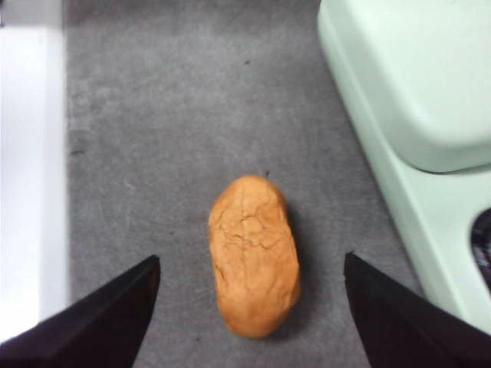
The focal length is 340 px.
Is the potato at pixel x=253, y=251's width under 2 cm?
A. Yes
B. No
B.

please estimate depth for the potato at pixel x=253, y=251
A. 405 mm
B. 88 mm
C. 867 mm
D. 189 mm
D.

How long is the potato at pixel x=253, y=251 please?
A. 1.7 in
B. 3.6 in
B.

